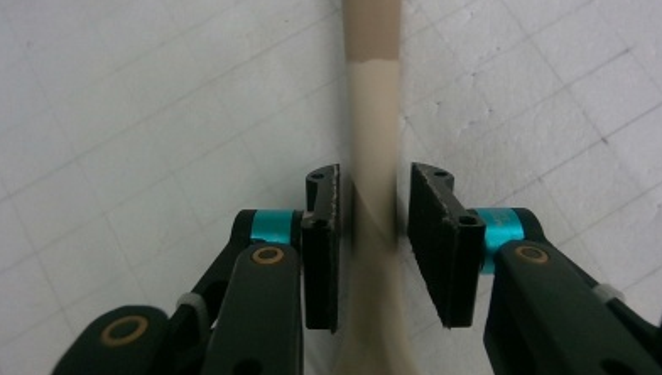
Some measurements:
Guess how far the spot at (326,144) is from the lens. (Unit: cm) About 10.7 cm
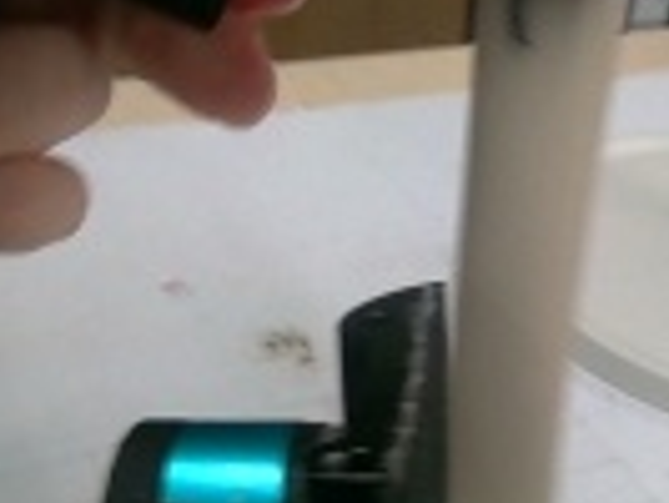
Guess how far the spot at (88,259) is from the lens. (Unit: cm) About 40.7 cm
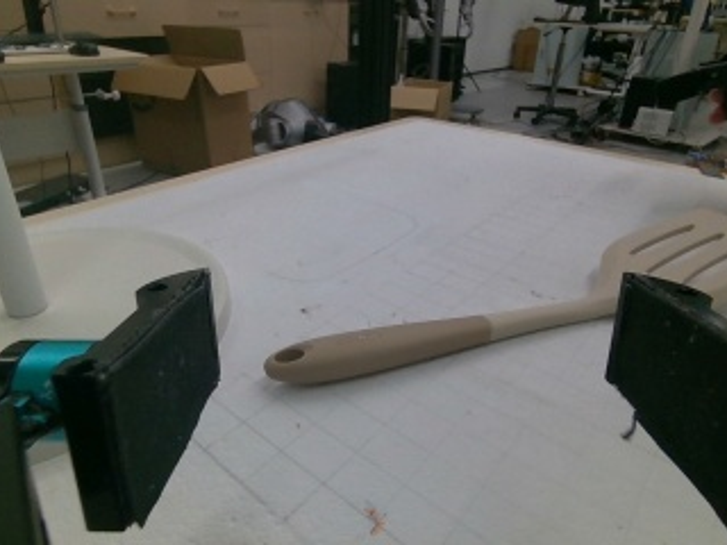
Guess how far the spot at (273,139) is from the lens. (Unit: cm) About 252.7 cm
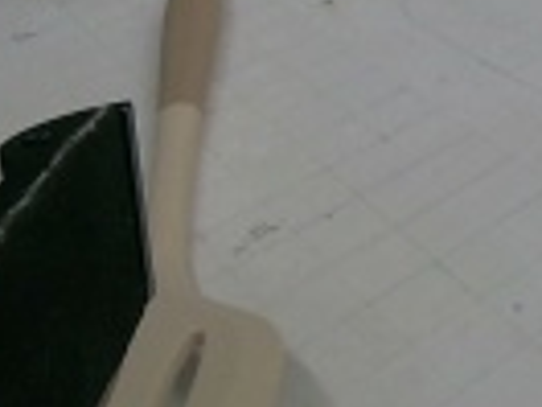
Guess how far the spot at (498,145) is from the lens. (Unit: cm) About 28.2 cm
